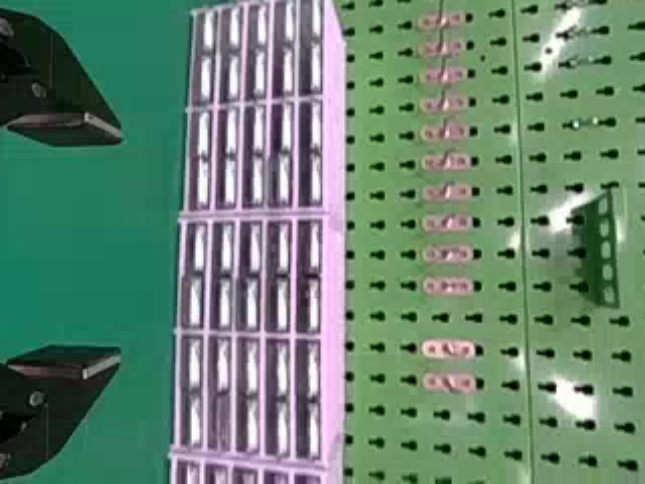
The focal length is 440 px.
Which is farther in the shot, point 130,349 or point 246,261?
point 246,261

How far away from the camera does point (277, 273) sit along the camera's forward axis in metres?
0.590

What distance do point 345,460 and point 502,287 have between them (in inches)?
14.61

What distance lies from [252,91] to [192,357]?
0.393 meters

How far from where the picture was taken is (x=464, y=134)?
0.714 m

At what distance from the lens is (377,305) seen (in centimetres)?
71.1

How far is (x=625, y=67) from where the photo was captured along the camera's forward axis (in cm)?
67.5

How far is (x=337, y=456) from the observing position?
2.087 ft

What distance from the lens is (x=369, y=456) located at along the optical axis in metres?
0.686

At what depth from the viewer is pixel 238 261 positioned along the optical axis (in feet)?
1.970

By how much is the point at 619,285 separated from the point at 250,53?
1.969ft

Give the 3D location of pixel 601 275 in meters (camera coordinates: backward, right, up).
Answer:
(-0.616, 0.390, -0.047)

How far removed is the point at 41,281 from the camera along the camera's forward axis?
0.396 meters

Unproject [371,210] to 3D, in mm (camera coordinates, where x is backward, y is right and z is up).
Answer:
(-732, 81, 52)

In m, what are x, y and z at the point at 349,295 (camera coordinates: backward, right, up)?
(-0.722, 0.044, -0.088)

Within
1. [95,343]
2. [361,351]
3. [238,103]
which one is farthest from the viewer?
[361,351]

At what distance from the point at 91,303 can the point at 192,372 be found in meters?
0.193

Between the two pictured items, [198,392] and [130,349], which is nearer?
[130,349]

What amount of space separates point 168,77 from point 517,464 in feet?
2.488

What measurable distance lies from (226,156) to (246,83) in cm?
11.3

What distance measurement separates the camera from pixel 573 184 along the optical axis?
26.42 inches

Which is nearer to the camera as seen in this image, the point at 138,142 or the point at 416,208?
the point at 138,142

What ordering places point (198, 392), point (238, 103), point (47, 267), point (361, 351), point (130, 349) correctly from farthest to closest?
point (361, 351) → point (238, 103) → point (198, 392) → point (130, 349) → point (47, 267)
